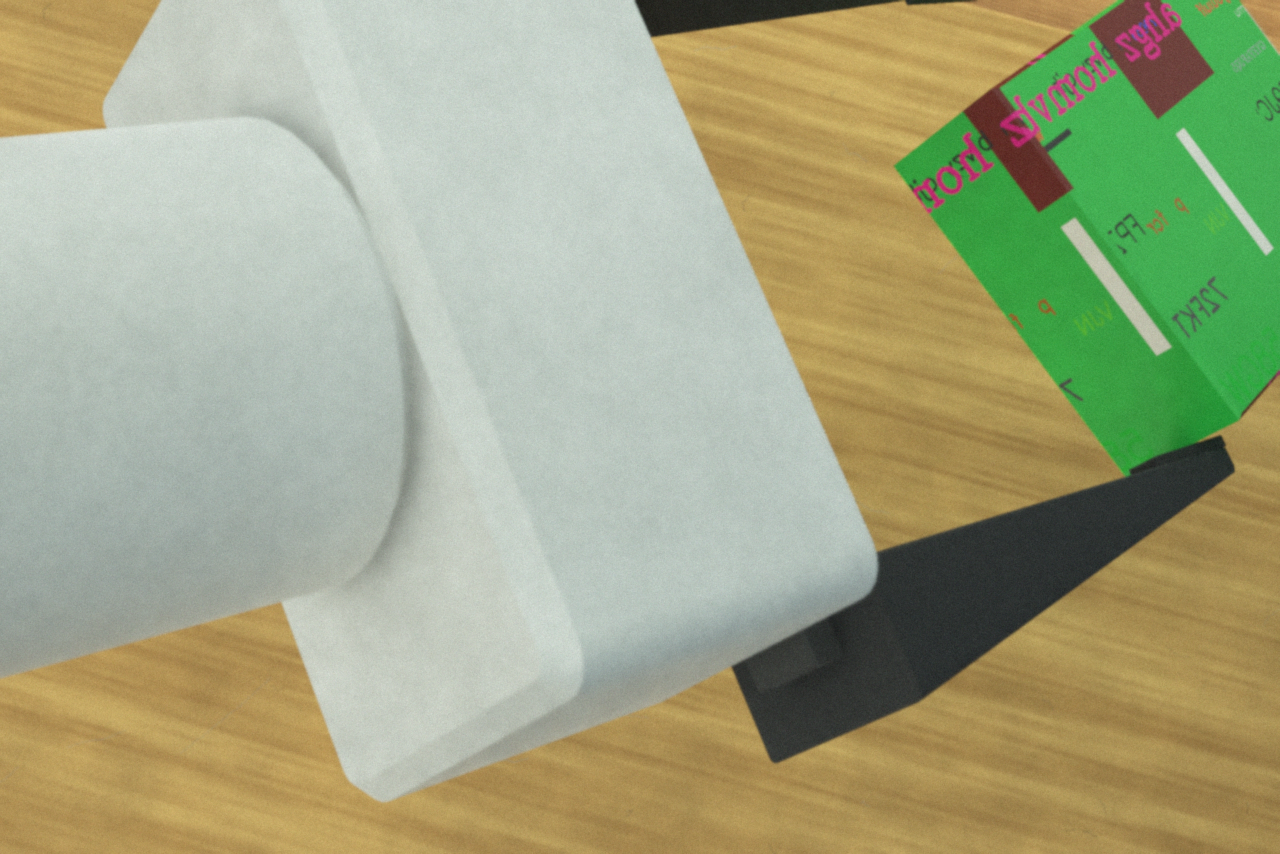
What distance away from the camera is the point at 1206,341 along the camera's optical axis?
1.020ft

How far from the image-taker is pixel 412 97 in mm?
218

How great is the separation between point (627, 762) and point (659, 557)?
0.827 ft

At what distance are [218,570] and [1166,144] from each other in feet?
0.658

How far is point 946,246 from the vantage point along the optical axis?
1.557 ft

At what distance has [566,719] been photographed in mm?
227

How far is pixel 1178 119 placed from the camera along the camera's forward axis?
333 mm

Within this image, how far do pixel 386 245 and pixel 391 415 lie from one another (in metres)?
0.020

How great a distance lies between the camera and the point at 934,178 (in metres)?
0.324

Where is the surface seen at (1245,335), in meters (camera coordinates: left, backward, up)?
(-0.105, -0.318, 0.016)

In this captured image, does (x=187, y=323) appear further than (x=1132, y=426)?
No

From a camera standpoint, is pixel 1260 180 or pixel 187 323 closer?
pixel 187 323

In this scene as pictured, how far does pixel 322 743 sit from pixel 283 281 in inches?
10.84

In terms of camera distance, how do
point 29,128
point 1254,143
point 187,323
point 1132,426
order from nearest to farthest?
point 187,323, point 1132,426, point 1254,143, point 29,128

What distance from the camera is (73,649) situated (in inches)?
7.84

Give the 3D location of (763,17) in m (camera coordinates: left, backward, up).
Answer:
(-0.021, -0.317, 0.071)

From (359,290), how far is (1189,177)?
0.596 ft

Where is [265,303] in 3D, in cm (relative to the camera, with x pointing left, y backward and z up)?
(4.0, -19.6, 1.3)

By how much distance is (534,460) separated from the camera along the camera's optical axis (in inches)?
8.12

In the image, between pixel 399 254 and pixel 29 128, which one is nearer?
pixel 399 254

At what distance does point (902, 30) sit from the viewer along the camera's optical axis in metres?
0.485

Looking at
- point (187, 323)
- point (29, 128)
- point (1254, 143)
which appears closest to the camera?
point (187, 323)
